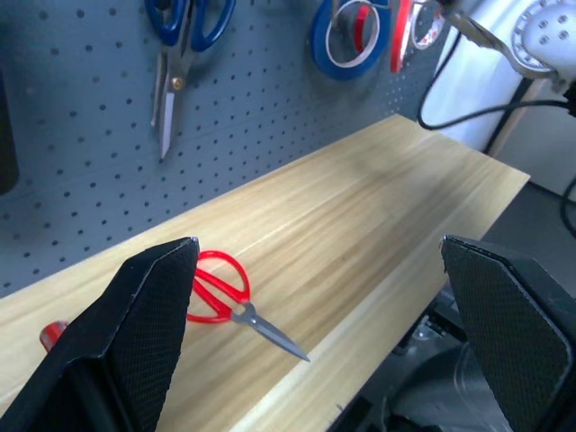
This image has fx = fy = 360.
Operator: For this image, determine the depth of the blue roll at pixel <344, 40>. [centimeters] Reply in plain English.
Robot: That's 48.7 centimetres.
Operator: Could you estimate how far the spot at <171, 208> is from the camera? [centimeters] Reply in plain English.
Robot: The spot at <171, 208> sits about 42.2 centimetres away.
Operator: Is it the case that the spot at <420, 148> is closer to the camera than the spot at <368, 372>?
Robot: no
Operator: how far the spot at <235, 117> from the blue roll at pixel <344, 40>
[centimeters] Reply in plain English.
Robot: 20.3 centimetres or so.
